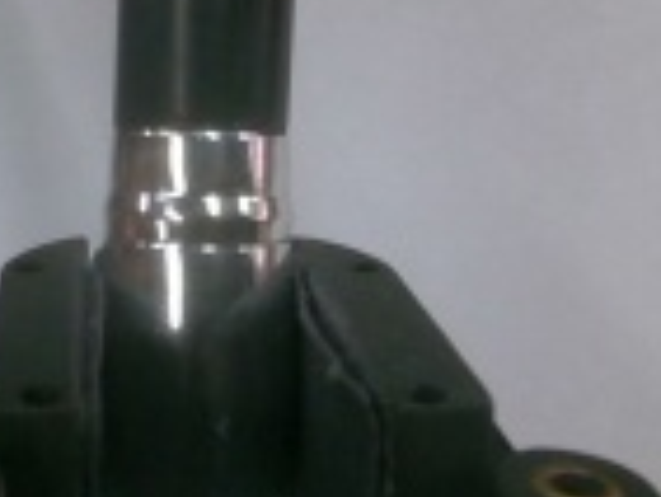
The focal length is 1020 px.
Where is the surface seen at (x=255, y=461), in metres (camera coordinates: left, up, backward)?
(0.007, -0.018, -0.087)

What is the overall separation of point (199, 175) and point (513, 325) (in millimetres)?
143

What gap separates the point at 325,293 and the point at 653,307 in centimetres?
14.4

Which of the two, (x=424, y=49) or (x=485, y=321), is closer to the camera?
(x=485, y=321)

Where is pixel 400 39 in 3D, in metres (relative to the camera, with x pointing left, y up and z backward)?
(-0.015, 0.050, -0.253)

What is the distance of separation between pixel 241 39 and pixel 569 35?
0.614 ft

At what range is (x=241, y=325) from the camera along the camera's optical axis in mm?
84

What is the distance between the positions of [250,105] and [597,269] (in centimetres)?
15.3

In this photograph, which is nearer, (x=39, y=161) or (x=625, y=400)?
(x=625, y=400)

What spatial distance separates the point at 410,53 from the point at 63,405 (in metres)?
0.192

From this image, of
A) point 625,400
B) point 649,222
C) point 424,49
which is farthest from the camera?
point 424,49

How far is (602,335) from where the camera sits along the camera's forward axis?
215 mm

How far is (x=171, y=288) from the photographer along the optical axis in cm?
8.2

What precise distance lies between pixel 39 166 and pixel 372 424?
17.2 centimetres

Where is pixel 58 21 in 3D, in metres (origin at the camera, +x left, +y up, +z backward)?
(0.069, 0.058, -0.252)

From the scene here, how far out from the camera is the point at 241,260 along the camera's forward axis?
0.273 feet

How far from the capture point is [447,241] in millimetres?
225

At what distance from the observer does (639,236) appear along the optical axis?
0.227 m

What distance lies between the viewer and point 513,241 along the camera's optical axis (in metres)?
0.225

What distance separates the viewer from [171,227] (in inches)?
3.21

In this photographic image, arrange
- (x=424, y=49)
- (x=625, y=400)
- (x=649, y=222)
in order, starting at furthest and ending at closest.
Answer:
(x=424, y=49) > (x=649, y=222) > (x=625, y=400)

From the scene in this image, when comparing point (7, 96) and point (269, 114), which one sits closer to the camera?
point (269, 114)

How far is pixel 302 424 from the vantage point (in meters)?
0.089
